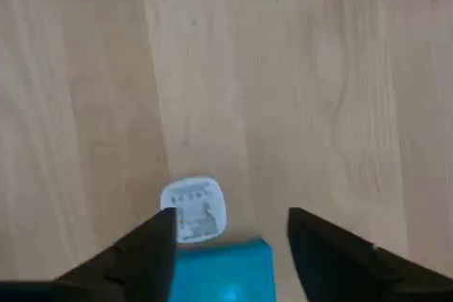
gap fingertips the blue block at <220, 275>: 6.7 centimetres
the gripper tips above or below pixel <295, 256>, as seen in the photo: above
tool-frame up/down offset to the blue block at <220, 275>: down 5.5 centimetres
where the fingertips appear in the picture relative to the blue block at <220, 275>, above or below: above
